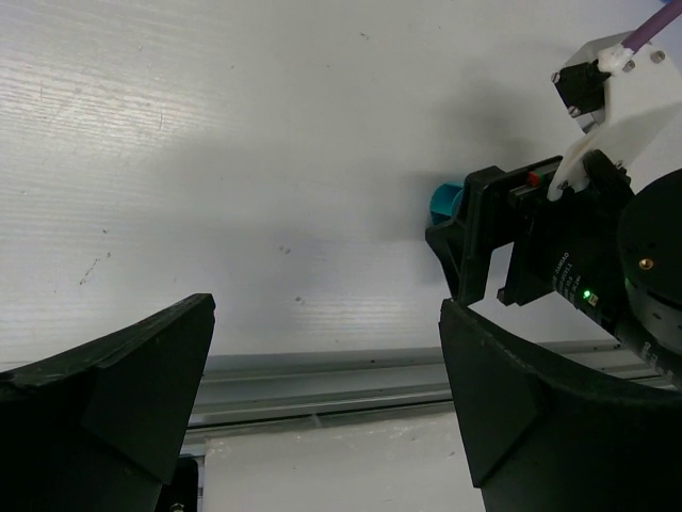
From where this photo was taken, how far away is the point at (46, 297) in mm? Digits only. Answer: 262
Nearer to camera: the green LED at (585, 296), or the point at (426, 292)? Answer: green LED at (585, 296)
Distance from the point at (426, 292) to the point at (46, 297) in mm? Digits only. Answer: 279
